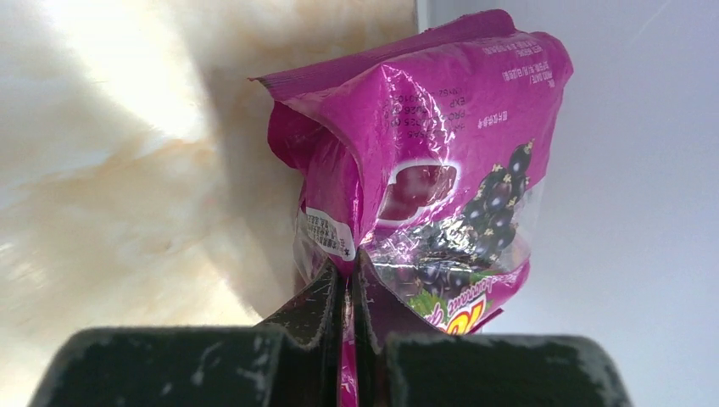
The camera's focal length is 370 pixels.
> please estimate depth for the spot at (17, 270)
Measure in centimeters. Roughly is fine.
About 11 cm.
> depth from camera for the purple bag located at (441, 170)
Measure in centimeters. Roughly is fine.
That's 13 cm.
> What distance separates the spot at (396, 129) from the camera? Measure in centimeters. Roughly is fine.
Its depth is about 12 cm.
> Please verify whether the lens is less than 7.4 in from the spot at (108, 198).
Yep
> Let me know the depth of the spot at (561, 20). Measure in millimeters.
It's about 192 mm away.
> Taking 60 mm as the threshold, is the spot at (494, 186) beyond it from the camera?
Yep
